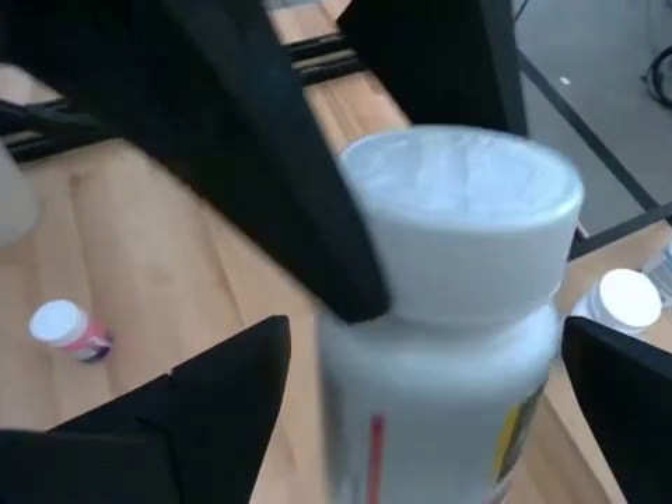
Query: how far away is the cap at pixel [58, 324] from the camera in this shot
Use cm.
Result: 38.9 cm
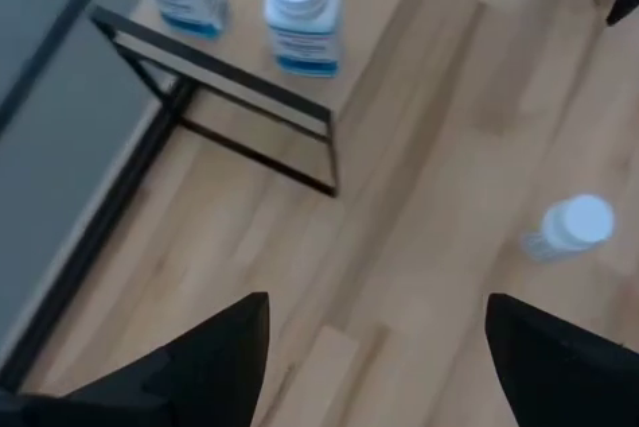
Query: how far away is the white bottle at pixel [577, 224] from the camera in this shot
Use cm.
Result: 37.1 cm
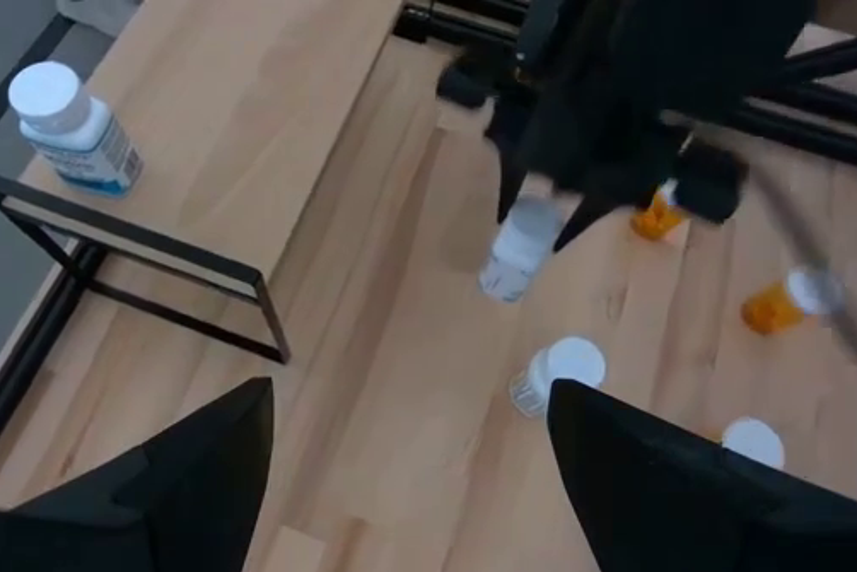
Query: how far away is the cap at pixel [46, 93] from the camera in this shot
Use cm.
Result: 31.1 cm
